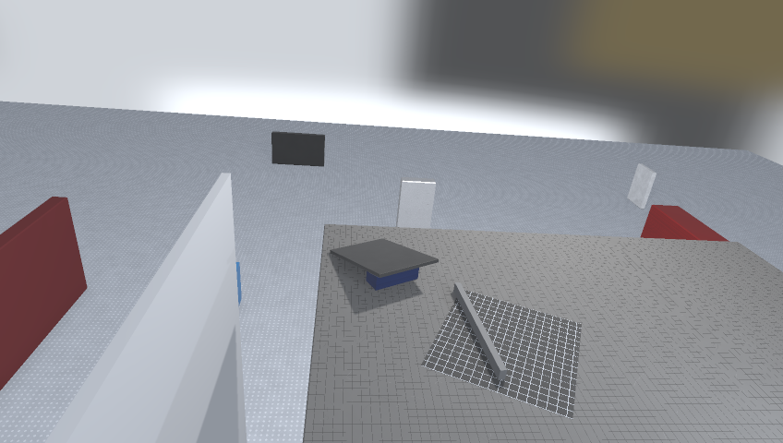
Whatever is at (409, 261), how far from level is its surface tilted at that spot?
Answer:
approx. 14 degrees
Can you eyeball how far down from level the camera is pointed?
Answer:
approx. 26 degrees
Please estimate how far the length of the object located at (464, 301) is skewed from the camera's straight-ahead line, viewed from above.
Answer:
approx. 13 degrees
